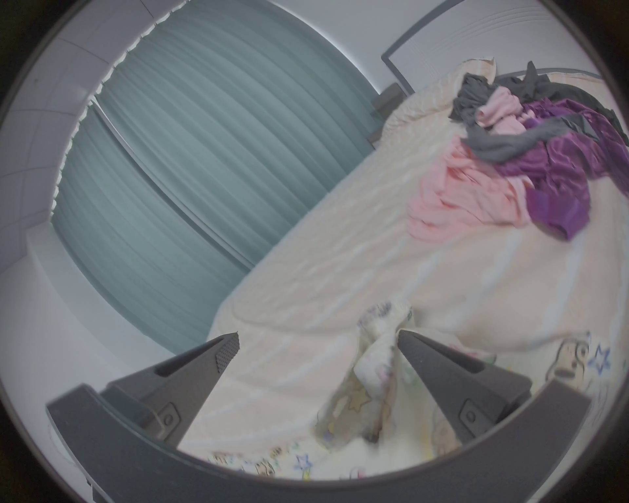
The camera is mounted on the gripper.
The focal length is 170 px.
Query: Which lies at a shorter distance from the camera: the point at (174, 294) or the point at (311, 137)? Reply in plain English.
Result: The point at (311, 137) is in front.
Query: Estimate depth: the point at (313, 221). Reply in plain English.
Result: 29.1 inches, roughly.
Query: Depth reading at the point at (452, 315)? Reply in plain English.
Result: About 5.4 inches from the camera.
